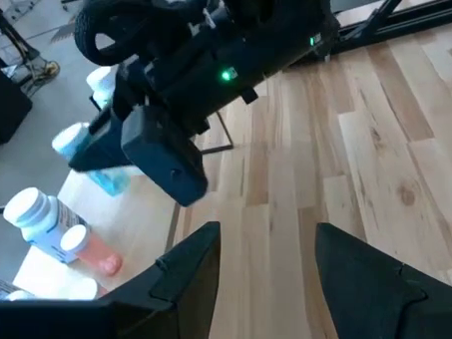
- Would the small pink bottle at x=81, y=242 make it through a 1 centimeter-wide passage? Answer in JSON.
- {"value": false}
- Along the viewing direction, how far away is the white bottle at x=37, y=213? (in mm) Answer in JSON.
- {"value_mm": 315}
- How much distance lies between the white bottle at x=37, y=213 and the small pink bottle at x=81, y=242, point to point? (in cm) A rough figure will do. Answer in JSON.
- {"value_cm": 7}
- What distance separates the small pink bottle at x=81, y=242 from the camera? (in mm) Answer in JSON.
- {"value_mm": 290}
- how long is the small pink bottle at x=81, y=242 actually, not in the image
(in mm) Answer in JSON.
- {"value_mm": 64}
